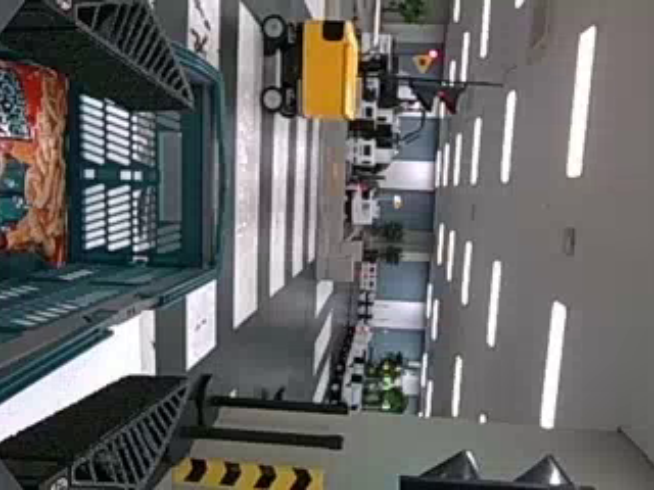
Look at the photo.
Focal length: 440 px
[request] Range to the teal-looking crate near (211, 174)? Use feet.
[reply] about 1.5 ft
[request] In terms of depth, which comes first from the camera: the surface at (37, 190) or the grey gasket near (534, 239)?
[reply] grey gasket not found
